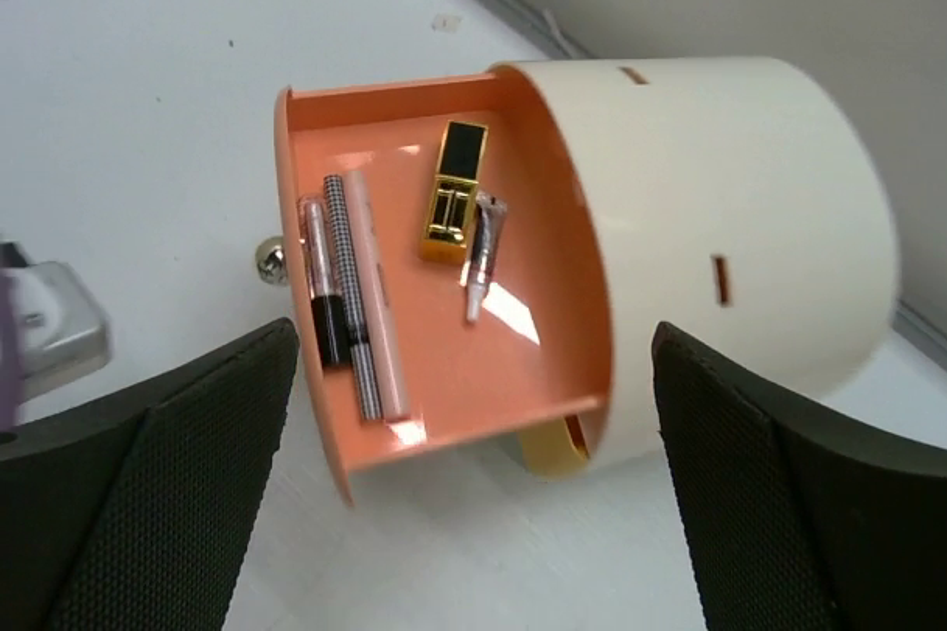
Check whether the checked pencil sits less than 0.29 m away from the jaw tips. yes
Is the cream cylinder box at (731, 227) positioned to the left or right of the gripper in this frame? right
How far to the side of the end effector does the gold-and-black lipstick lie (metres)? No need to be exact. left by 0.02
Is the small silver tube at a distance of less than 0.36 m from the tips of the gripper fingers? yes
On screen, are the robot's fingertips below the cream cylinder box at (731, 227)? yes
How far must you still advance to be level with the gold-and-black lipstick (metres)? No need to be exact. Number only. 0.14
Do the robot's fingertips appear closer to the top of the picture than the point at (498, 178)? no
